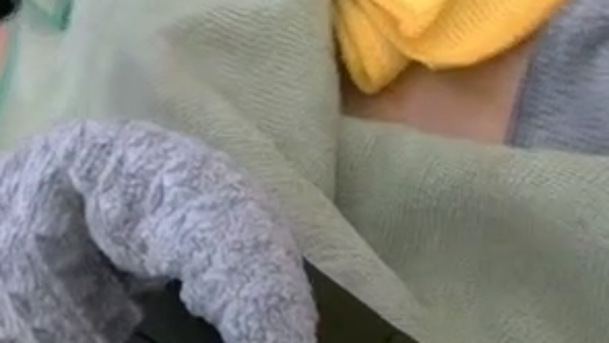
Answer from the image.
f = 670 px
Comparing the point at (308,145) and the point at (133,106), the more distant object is the point at (133,106).
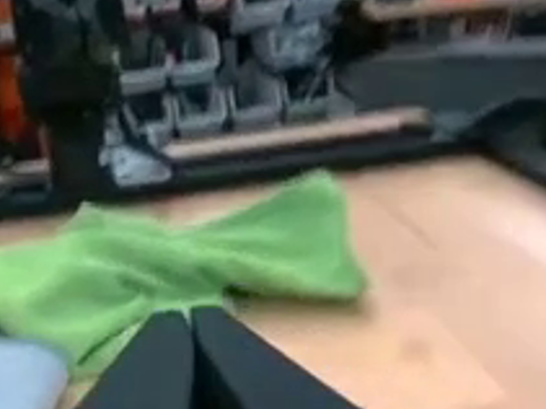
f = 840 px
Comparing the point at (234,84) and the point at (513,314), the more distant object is the point at (234,84).
